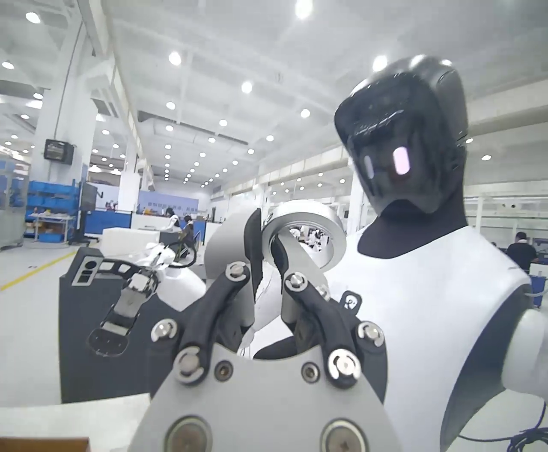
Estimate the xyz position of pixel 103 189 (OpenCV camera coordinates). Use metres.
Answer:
(-5.222, -1.264, 6.295)

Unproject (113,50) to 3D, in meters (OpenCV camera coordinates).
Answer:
(-3.551, -4.121, 4.299)

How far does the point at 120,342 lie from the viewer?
0.32 metres

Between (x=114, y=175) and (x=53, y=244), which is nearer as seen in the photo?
(x=53, y=244)

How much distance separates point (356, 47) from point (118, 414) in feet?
16.90

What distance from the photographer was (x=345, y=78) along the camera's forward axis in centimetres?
410.4

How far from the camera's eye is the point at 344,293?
287mm

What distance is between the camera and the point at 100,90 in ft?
16.32

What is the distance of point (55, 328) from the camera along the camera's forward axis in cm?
185.8

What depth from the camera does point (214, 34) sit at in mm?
3603

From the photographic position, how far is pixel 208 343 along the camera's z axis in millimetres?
64

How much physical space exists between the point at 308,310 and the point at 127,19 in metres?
5.94

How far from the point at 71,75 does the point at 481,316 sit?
7016 millimetres

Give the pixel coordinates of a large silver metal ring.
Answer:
(308, 231)

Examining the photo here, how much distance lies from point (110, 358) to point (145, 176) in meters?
7.74

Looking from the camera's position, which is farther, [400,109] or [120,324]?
[120,324]

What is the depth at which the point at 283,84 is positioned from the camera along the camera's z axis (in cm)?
454.4

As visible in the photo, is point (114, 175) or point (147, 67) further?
point (114, 175)
